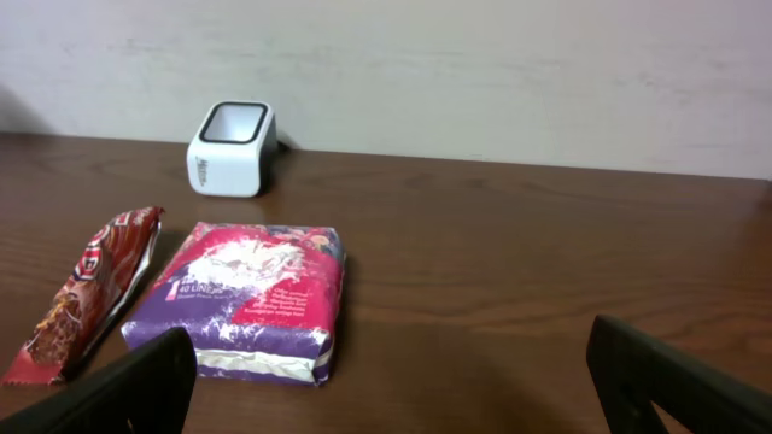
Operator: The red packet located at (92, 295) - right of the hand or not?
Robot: No.
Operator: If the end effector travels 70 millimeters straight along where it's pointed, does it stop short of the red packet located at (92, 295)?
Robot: Yes.
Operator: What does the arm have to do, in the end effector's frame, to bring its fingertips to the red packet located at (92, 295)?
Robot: Left by 210 millimeters / down by 98 millimeters / forward by 157 millimeters.
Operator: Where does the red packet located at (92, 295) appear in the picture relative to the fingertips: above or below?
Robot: Above.
